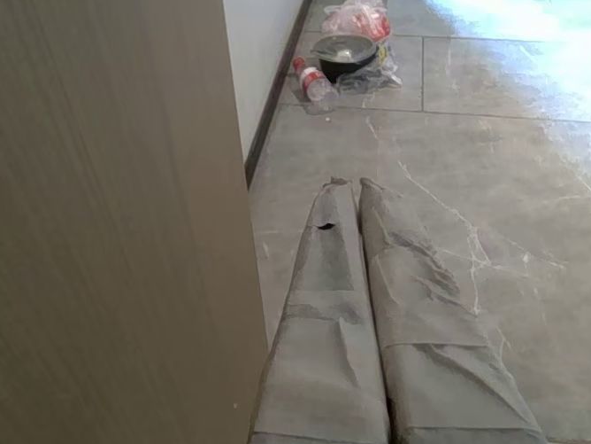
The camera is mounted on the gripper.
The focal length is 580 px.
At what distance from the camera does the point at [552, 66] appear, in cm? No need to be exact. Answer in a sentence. The camera is separated from the point at [552, 66] by 154cm.
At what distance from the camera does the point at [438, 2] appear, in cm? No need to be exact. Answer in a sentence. The camera is separated from the point at [438, 2] by 187cm.
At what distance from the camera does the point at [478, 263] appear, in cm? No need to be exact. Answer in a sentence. The camera is separated from the point at [478, 263] by 103cm.
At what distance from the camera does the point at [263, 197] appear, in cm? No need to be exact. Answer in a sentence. The camera is separated from the point at [263, 197] by 119cm.
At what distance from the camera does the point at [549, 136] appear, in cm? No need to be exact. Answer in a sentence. The camera is separated from the point at [549, 136] by 130cm.
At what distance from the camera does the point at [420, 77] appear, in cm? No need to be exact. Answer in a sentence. The camera is separated from the point at [420, 77] by 152cm.
